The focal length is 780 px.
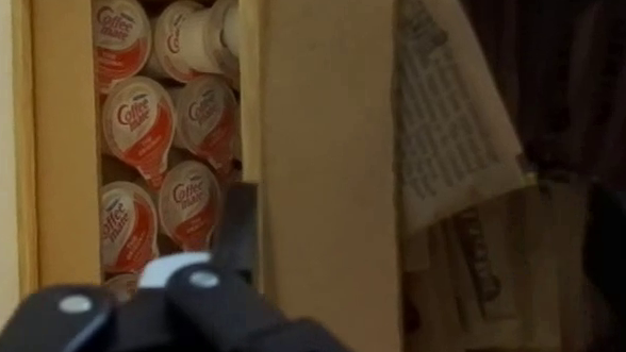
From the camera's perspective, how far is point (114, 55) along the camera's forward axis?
31.1cm

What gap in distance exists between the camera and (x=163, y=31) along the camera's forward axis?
33.0cm

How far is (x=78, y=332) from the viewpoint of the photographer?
106 millimetres

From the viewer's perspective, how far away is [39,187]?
0.319 metres

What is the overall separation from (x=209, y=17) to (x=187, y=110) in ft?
0.142

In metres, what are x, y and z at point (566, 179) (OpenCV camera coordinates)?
(0.089, 0.001, 0.280)

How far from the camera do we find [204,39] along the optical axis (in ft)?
1.087

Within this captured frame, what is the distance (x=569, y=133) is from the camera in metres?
0.279

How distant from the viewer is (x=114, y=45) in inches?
12.25

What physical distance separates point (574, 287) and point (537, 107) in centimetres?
6.7

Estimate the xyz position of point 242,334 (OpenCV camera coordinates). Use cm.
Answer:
(-0.9, 2.0, 10.2)

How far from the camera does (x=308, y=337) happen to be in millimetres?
100

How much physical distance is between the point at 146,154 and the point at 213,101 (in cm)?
4.7

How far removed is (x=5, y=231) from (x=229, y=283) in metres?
0.228

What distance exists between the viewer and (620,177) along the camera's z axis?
0.915ft

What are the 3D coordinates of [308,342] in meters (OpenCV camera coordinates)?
(-0.001, 0.021, 0.099)

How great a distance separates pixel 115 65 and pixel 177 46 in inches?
1.27
